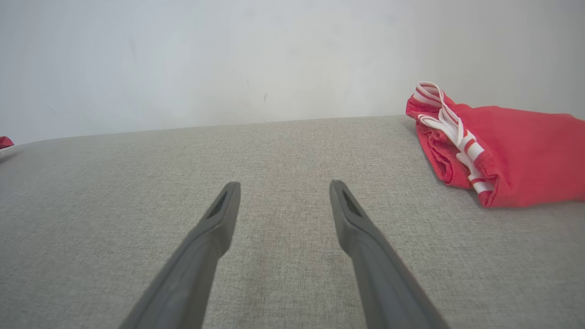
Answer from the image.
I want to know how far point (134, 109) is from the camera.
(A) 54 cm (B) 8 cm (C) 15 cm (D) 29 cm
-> A
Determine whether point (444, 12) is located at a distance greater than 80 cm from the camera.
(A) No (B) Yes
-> A
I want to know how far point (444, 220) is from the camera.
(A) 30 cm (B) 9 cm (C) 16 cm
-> C
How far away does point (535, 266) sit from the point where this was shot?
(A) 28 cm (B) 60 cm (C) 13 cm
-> C
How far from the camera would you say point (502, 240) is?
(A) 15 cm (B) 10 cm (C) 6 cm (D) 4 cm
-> A
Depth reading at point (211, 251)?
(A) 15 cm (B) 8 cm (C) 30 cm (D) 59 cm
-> B
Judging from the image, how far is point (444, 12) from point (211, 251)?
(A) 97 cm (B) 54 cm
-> B
